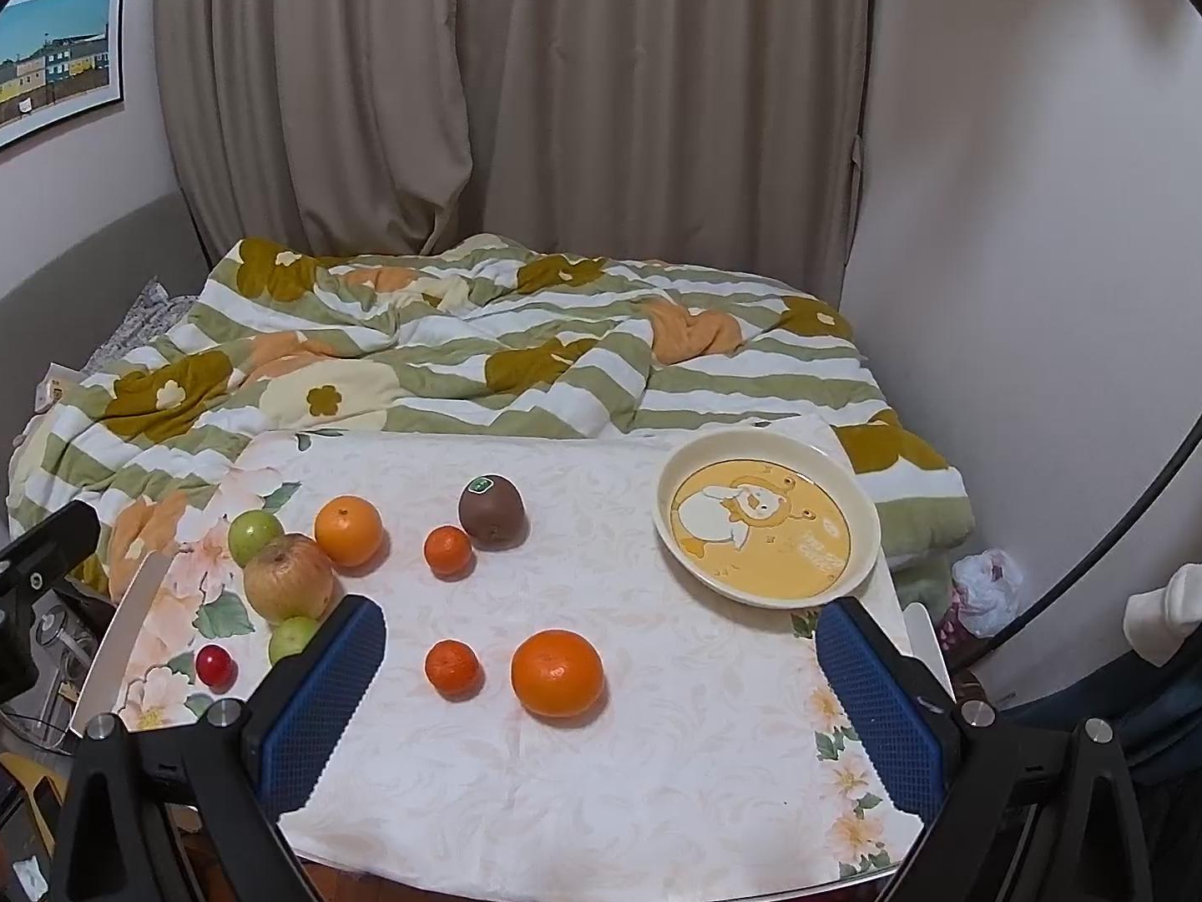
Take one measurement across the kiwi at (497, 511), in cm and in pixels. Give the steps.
Physical size ≈ 5.3 cm
Opposite edges: (459, 521), (524, 505)
Size in pixels = sqrt((524 - 459)^2 + (521 - 505)^2) = 67 px
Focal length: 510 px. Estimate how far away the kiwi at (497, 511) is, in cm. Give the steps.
Distance = focal length * physical size / size in pixels = 510 * 5.3 / 67 = 40.3 cm
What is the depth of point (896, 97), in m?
0.879
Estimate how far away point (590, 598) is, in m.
0.375
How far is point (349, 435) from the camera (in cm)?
51.3
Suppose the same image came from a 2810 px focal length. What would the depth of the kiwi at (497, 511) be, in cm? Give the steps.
Distance = focal length * physical size / size in pixels = 2810 * 5.3 / 67 = 222.3 cm
